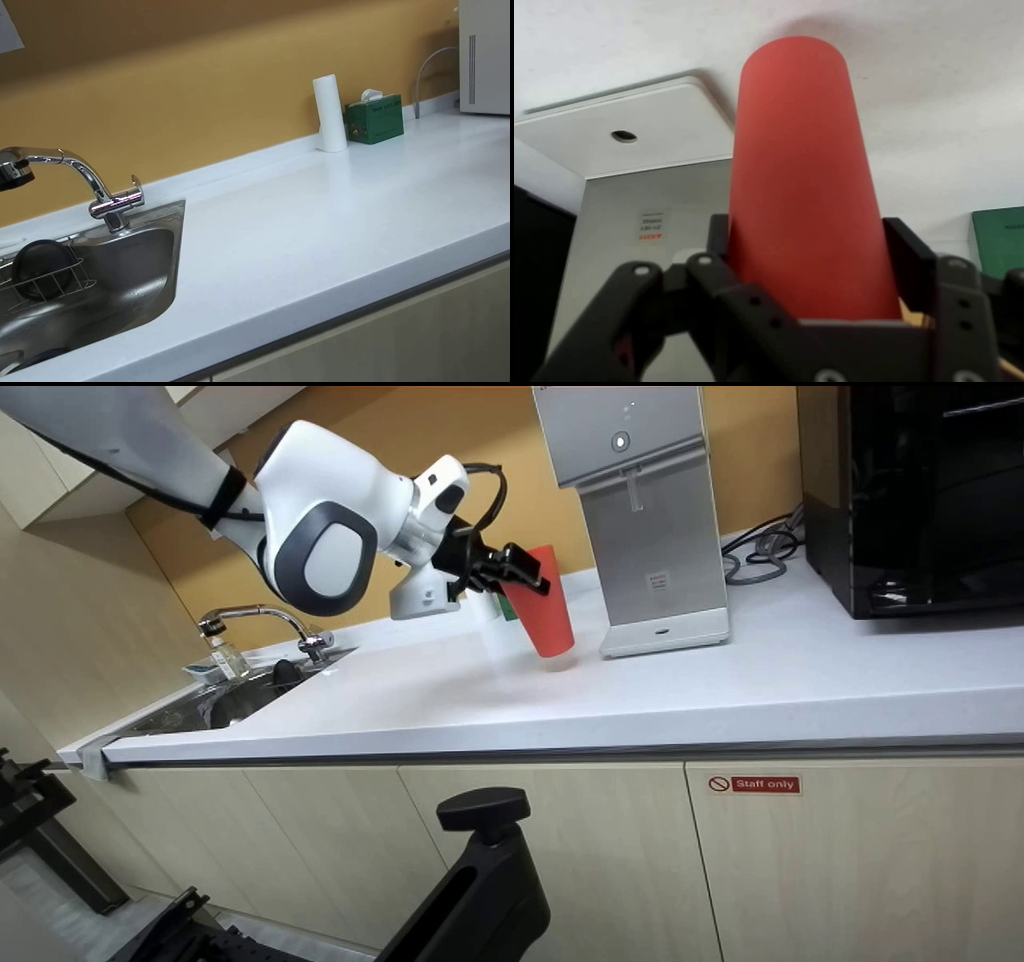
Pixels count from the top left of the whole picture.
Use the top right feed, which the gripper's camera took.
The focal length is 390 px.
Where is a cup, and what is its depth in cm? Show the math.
Position in the image: (800, 159)
Opposite edges: (730, 203), (870, 172)
Apparent size = √((870 - 730)² + (203 - 172)²) = 143 px
Real size ≈ 6.1 cm
Distance from the camera = focal length × real size / apparent size = 390 × 6.1 / 143 = 16.6 cm
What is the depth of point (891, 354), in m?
0.09
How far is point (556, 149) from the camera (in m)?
0.34
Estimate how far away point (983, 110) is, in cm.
29.2
